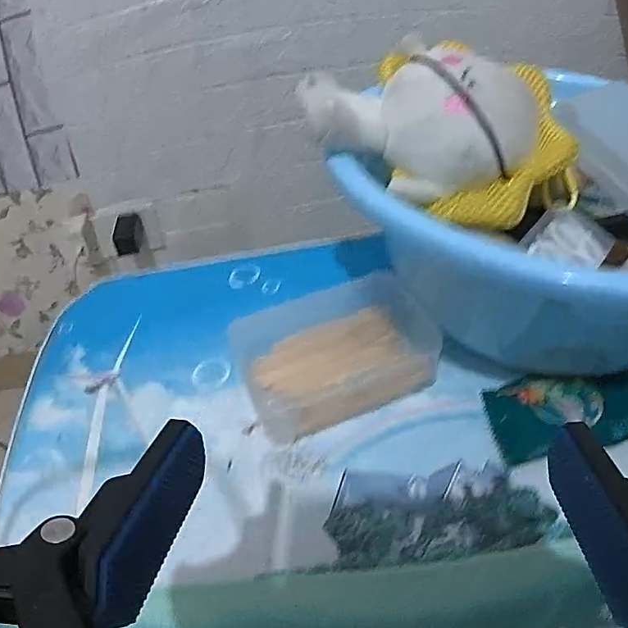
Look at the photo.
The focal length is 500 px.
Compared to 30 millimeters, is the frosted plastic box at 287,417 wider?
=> Yes
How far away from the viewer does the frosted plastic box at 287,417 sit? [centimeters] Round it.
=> Close to 23 centimeters.
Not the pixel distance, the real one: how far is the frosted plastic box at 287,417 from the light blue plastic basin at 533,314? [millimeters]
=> They're about 120 millimeters apart.
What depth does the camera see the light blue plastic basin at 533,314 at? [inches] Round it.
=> Its depth is about 8 inches.
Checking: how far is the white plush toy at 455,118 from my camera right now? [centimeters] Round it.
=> Maybe 21 centimeters.
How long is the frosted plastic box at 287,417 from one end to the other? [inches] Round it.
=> That's around 4 inches.
